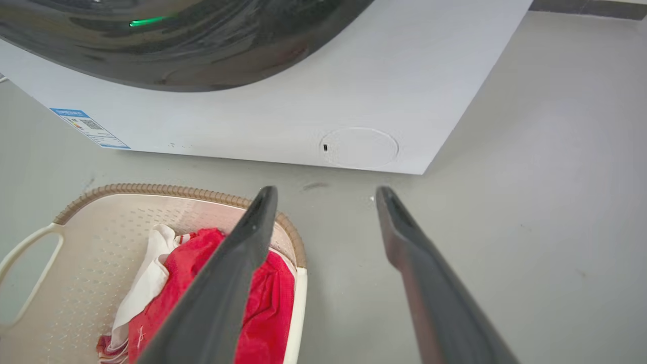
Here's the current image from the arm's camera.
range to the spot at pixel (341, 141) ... 0.36 m
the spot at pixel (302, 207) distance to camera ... 0.42 m
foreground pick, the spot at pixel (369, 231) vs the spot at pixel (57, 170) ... The spot at pixel (369, 231)
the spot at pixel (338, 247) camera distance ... 0.39 m
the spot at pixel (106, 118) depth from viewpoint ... 0.39 m
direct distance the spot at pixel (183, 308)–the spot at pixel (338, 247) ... 0.34 m
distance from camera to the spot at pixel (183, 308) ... 0.07 m
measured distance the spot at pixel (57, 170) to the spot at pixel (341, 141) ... 0.61 m
